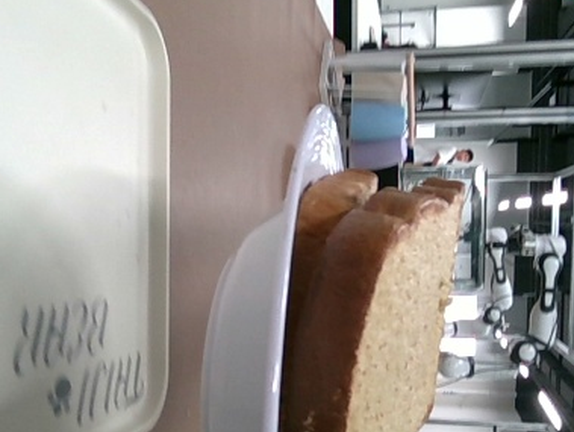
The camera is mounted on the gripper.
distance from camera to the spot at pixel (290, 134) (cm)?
Approximately 88.7cm.
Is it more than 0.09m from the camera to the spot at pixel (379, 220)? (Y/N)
Y.
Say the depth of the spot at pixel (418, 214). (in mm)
Roughly 185mm.
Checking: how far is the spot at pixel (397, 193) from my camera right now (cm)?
19.9cm from the camera.
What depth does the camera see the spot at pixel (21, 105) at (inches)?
About 10.9in from the camera.
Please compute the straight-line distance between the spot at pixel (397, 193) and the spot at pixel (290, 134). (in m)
Estimated: 0.698m.
